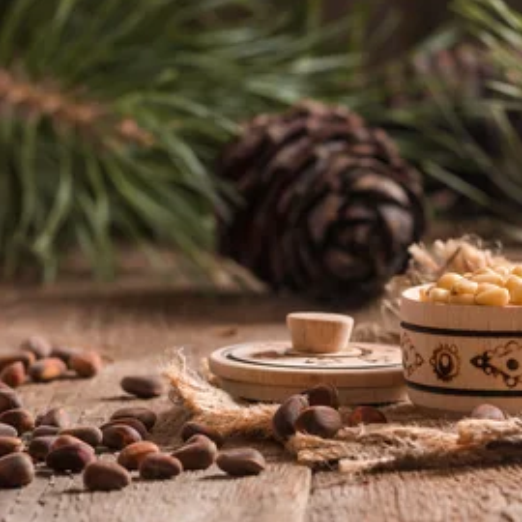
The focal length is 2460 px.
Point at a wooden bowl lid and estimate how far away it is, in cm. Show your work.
Location: (312, 366)
Opposite edges: (209, 362), (401, 366)
Size in pixels = sqrt((401 - 209)^2 + (366 - 362)^2) = 192 px
Real size ≈ 5.3 cm
Distance from the camera = focal length * real size / size in pixels = 2460 * 5.3 / 192 = 67.9 cm
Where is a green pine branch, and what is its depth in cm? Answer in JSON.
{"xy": [53, 60], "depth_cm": 97.3}
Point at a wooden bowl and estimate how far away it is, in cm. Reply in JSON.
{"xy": [517, 356], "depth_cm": 64.9}
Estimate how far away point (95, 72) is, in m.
0.985
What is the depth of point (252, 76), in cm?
100.5
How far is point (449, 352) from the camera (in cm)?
65.3
